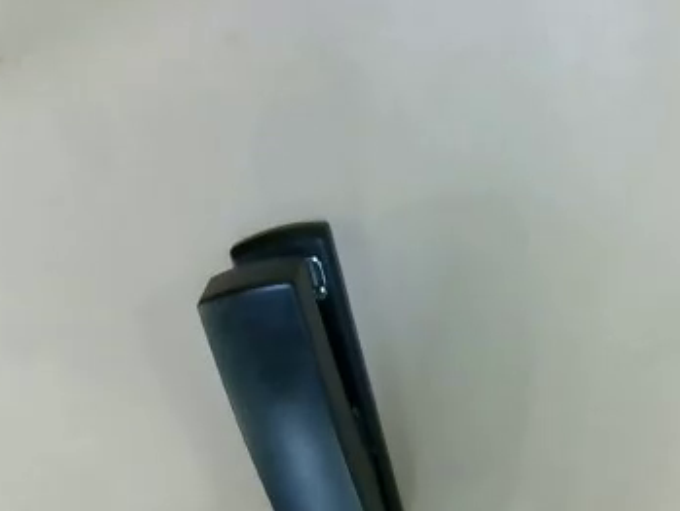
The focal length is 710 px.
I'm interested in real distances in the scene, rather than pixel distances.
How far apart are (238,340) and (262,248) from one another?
0.050m

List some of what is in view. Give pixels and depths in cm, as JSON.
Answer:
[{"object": "black stapler", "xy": [302, 412], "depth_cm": 18.6}]

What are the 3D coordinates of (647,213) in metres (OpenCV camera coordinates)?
(0.097, -0.015, 0.211)

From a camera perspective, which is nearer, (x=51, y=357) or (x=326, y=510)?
(x=326, y=510)

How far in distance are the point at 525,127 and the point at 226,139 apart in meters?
0.095

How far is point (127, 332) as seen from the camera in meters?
0.241

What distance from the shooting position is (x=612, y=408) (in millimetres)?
221

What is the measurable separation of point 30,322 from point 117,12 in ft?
0.381

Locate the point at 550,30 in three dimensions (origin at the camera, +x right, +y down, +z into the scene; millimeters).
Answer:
(64, -72, 208)

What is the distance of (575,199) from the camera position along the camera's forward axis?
0.214 meters

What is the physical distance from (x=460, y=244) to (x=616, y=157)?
0.057m

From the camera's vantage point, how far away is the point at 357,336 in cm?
22.8

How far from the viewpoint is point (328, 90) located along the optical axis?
220 mm

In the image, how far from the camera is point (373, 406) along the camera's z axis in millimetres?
230

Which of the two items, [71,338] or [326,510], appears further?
[71,338]

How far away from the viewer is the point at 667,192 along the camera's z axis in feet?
0.685

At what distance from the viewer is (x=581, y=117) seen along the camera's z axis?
0.689 ft
